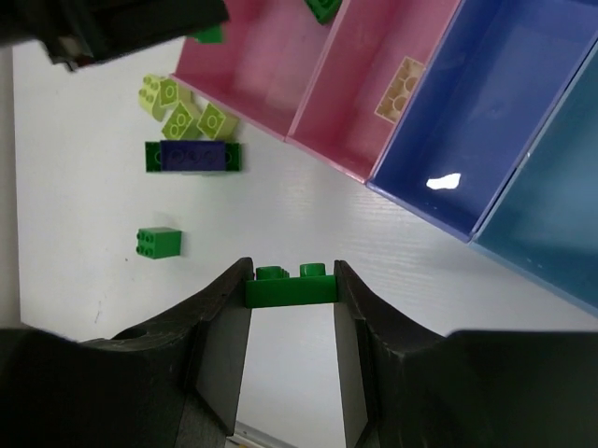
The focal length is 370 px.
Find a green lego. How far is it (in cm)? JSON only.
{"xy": [156, 242], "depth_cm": 42.1}
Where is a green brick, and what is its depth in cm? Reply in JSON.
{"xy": [181, 125], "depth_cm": 41.4}
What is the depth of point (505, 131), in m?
0.27
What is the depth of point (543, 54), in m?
0.25
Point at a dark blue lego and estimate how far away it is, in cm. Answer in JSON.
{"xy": [183, 156], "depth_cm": 37.0}
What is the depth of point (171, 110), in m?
0.45
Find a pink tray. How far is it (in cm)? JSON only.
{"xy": [333, 64], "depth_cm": 27.2}
